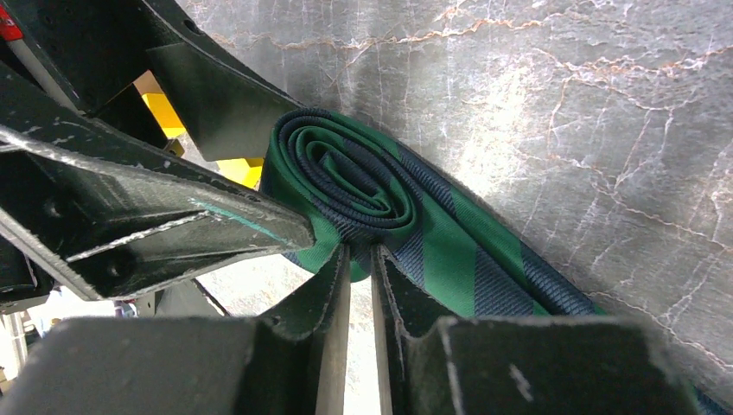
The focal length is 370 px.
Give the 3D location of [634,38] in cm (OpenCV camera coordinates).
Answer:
(7.9, -5.0, 10.8)

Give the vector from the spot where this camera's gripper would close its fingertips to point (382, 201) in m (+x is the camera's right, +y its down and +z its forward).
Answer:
(0.009, -0.020, 0.002)

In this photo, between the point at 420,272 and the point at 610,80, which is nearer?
the point at 610,80

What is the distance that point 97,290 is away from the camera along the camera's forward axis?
130mm

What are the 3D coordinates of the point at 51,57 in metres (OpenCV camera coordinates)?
(-0.107, -0.052, 0.127)

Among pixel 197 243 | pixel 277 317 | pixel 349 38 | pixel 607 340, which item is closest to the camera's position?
pixel 607 340

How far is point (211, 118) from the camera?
6.97 inches

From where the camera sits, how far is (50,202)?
0.116m

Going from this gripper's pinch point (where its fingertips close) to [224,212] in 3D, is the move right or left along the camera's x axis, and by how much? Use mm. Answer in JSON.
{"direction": "left", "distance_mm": 45}

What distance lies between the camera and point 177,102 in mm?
173

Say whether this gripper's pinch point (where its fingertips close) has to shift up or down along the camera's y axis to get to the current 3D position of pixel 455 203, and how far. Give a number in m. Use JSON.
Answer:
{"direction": "up", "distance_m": 0.019}

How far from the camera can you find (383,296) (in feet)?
0.317

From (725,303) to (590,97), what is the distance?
0.233 feet

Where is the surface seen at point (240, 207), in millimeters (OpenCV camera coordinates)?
(-40, 0, 122)

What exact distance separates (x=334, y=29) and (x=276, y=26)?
0.140 feet

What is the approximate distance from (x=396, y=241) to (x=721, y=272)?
0.099 meters

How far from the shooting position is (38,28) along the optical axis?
123 millimetres

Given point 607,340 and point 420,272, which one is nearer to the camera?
point 607,340

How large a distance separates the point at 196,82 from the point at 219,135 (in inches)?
1.08

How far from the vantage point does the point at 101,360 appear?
1.23 inches

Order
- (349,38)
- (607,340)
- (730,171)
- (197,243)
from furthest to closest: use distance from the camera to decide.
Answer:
(349,38)
(197,243)
(730,171)
(607,340)

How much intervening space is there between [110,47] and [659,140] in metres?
0.198

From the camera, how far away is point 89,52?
0.140 metres

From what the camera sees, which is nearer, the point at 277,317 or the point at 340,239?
the point at 277,317

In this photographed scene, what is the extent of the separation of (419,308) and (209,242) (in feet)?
0.281

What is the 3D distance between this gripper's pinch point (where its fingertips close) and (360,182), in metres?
0.028

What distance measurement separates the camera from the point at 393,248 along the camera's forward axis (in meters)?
0.152
